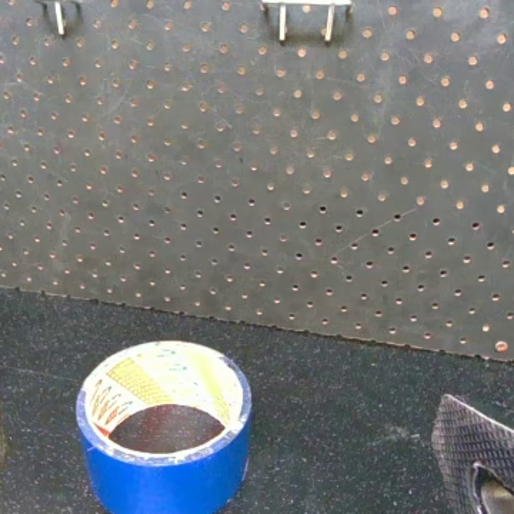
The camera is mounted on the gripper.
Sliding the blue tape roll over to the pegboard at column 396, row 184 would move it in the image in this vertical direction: up.
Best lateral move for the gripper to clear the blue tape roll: right.
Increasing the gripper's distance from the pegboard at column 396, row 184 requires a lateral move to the left.
